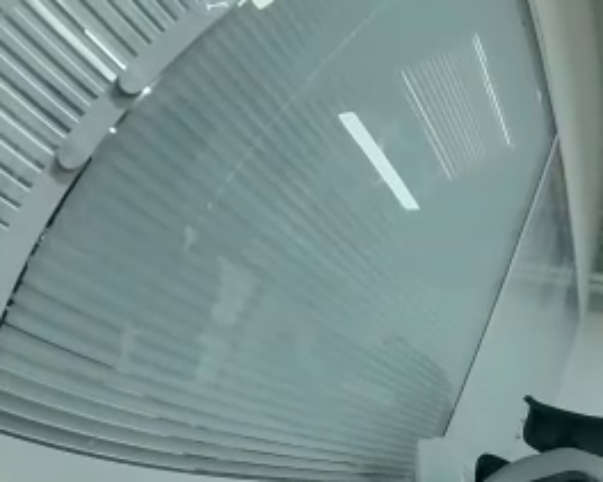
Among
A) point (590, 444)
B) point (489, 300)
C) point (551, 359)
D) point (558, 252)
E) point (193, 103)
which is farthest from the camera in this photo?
point (551, 359)

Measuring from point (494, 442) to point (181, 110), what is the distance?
170.6 centimetres

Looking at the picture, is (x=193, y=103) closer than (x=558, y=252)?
Yes

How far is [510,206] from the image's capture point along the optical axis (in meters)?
1.064

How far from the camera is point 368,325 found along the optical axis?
2.245 ft

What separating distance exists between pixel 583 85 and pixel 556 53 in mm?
631

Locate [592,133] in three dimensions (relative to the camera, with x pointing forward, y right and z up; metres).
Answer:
(1.791, 1.874, 0.850)

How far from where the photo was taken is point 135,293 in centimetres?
42.7

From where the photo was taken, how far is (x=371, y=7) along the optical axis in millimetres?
600

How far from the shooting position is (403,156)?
0.700 m

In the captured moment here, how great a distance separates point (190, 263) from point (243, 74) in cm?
25.9

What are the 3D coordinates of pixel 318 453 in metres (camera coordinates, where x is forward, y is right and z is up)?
(0.624, 0.011, -0.421)

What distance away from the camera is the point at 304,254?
58.0 centimetres

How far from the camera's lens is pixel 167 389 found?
1.483 ft

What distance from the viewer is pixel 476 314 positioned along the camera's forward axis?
3.227 feet

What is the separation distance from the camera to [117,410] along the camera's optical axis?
0.409 meters

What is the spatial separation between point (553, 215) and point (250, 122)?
5.267 feet

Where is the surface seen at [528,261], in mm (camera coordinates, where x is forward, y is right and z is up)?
(1236, 938, -58)

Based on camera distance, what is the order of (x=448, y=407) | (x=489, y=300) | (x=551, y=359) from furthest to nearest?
(x=551, y=359)
(x=489, y=300)
(x=448, y=407)

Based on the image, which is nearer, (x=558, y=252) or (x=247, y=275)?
(x=247, y=275)

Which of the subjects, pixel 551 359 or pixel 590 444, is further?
pixel 551 359

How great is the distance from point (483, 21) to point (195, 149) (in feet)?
2.886

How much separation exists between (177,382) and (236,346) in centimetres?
9.8
